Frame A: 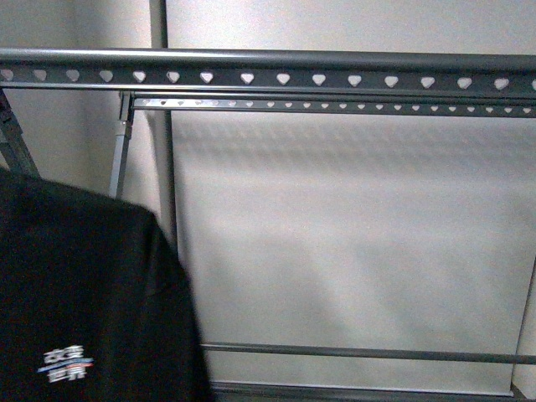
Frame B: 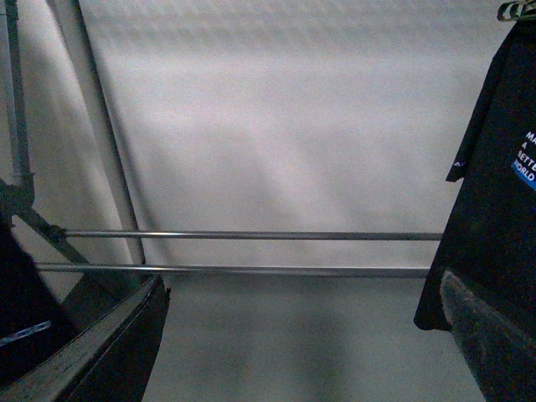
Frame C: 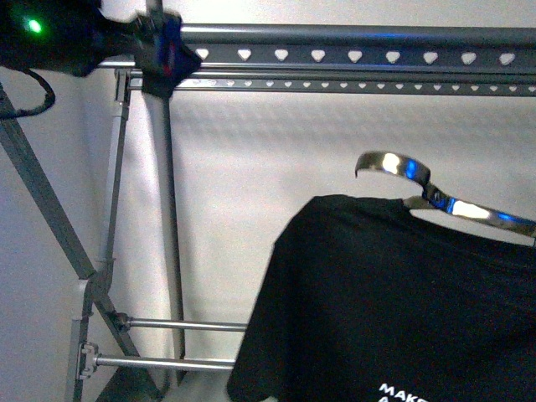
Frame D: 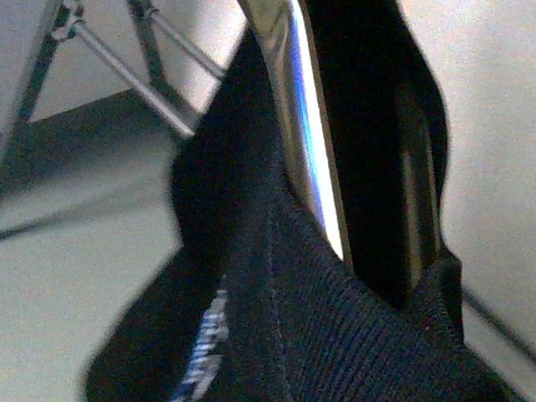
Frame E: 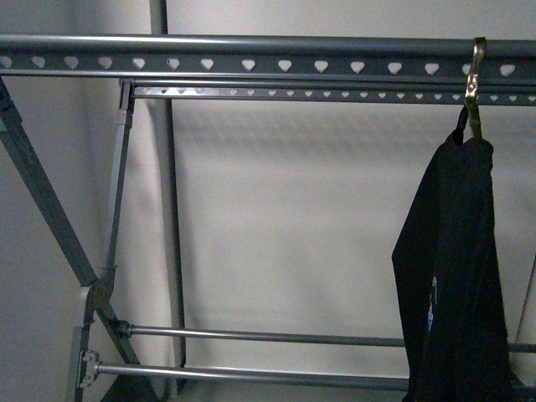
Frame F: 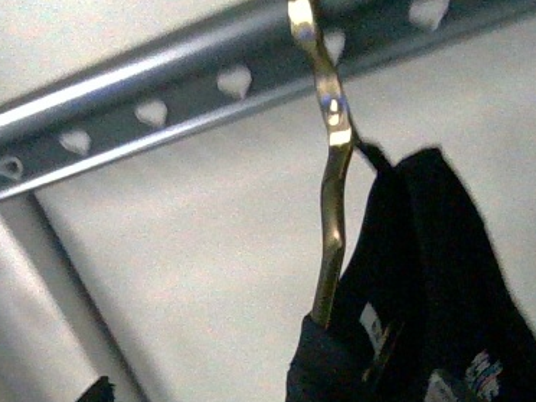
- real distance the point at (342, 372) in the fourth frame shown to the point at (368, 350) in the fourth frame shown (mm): 5
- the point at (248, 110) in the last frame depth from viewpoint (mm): 317
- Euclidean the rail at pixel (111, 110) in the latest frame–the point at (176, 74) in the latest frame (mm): 43
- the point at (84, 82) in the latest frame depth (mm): 307
